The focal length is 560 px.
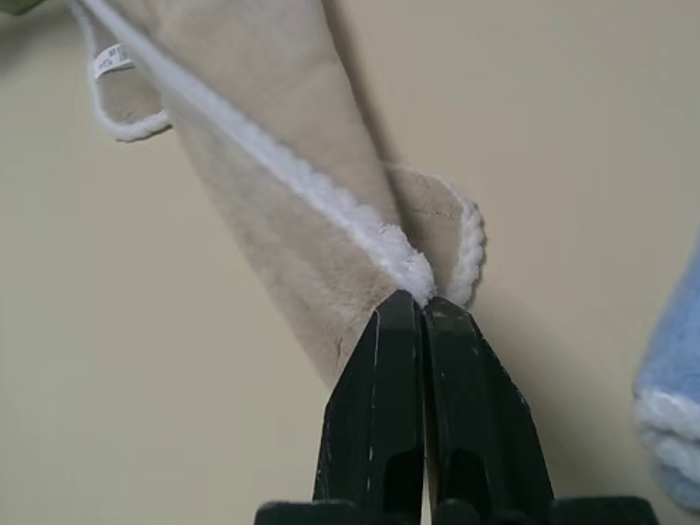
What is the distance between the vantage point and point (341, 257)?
0.184m

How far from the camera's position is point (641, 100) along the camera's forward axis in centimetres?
26.6

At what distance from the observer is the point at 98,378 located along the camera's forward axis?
0.789ft

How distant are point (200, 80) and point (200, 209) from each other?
6.6cm

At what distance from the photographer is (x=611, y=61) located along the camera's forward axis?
28.5 cm

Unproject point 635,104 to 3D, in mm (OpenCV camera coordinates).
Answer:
(138, -77, 265)

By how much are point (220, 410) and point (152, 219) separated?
11.5cm

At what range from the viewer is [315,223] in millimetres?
194

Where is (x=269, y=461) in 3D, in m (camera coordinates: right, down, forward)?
(-0.030, 0.074, 0.204)

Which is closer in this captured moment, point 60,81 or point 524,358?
point 524,358

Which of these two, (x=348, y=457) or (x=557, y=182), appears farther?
(x=557, y=182)

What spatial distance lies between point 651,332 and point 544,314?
0.038 m

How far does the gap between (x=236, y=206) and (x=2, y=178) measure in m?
0.191

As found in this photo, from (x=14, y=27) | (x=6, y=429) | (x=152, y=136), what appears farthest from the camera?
(x=14, y=27)

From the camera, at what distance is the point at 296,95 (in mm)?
240

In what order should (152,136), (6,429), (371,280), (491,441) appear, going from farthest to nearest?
(152,136), (6,429), (371,280), (491,441)

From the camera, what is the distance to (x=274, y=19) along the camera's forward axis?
268 millimetres

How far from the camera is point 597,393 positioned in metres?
0.193

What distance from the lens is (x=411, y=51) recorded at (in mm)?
322

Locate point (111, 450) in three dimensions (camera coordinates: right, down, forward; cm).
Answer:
(-9.4, 7.5, 22.0)

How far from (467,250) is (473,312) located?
25 mm

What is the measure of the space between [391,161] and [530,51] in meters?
0.105
